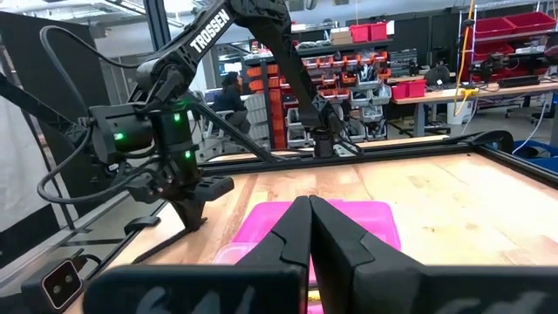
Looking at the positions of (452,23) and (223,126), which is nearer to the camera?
(223,126)

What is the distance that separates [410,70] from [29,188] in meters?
3.76

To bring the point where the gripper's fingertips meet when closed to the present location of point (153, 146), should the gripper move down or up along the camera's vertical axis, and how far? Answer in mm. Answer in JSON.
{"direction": "up", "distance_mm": 36}

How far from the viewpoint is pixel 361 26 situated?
2.03 meters

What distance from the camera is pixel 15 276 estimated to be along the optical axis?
1732 millimetres

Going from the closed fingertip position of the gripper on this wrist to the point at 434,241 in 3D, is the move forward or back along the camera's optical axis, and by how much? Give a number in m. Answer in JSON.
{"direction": "forward", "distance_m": 0.272}

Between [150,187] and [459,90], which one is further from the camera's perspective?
[459,90]

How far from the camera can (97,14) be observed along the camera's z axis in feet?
12.39

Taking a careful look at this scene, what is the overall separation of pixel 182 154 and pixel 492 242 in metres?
0.44

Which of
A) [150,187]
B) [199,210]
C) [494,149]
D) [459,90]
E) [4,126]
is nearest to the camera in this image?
[150,187]

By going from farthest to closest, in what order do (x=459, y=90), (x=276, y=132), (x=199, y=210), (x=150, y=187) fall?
(x=276, y=132)
(x=459, y=90)
(x=199, y=210)
(x=150, y=187)

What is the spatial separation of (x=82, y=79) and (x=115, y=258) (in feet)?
7.81

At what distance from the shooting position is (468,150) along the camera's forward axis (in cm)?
68.3

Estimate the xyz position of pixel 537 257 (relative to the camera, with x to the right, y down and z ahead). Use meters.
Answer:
(0.303, 0.118, 0.331)

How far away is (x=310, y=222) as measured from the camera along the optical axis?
0.08 m

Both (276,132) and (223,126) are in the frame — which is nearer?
(223,126)

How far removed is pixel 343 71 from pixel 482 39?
2429 millimetres

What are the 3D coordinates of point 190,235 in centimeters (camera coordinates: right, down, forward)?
(-15.0, 12.8, 47.0)

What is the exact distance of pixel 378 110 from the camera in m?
2.10

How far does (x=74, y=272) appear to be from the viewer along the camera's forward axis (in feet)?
1.16

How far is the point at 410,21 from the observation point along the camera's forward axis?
3510mm

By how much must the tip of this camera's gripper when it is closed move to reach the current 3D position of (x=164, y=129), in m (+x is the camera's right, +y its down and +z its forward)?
(-0.178, -0.059, 0.297)

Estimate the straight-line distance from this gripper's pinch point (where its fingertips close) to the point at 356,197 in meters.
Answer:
0.45

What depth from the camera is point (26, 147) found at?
186.8 centimetres

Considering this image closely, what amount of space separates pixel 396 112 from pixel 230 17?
7.136 ft

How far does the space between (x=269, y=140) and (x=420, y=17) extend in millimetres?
2592

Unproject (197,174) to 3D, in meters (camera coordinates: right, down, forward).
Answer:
(-0.133, 0.026, 0.454)
